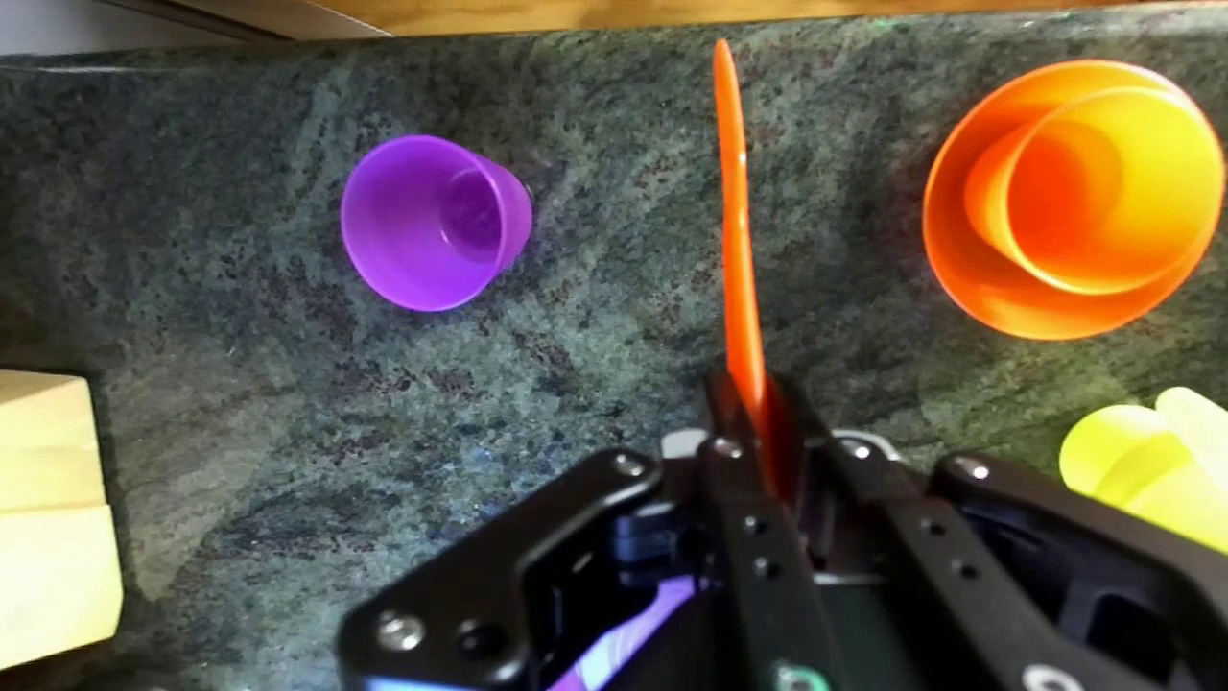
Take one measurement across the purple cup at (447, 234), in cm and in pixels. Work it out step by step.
Real size: about 8.0 cm
Endpoints: (347, 180), (507, 267)
Size in the image = sqrt((507 - 347)^2 + (267 - 180)^2) = 182 px
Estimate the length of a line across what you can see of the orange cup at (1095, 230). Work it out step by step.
Real size: about 11.7 cm
Endpoints: (990, 94), (1155, 306)
Size in the image = sqrt((1155 - 990)^2 + (306 - 94)^2) = 269 px
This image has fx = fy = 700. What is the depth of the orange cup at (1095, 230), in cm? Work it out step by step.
Depth = focal length * real size / size in the image = 700 * 11.7 / 269 = 30.4 cm
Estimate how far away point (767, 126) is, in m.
0.362
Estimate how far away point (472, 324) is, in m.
0.410
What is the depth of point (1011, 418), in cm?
37.9
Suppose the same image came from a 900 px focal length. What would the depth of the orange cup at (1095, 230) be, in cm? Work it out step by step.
Depth = focal length * real size / size in the image = 900 * 11.7 / 269 = 39.1 cm
